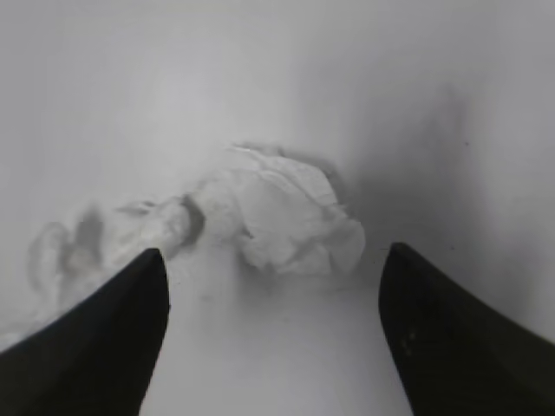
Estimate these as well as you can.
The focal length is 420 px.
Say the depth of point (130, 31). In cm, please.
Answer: About 15.7 cm.
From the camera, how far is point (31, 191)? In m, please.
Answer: About 0.165 m.
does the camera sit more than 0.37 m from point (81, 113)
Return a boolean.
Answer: False
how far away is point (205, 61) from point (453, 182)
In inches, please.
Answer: About 4.2 in.
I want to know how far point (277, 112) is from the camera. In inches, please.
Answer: About 6.4 in.
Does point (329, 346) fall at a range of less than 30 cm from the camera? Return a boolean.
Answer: True
